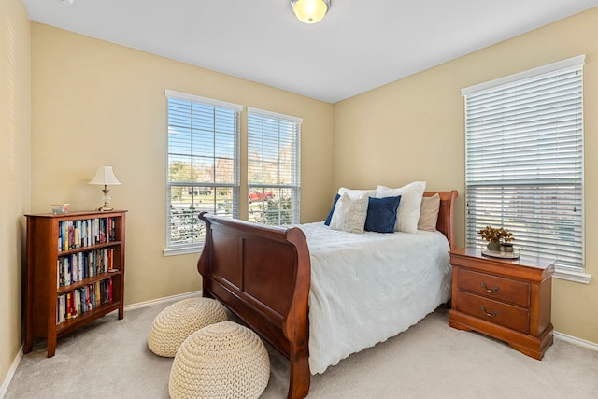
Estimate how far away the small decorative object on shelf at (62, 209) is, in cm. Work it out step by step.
Edges: (52, 209), (69, 208)
Actual span ~ 14.1 cm
Apparent span = sqrt((69 - 52)**2 + (209 - 208)**2) = 17 px
Focal length ~ 280 px
Depth = focal length * actual span / apparent span = 280 * 14.1 / 17 = 232.2 cm
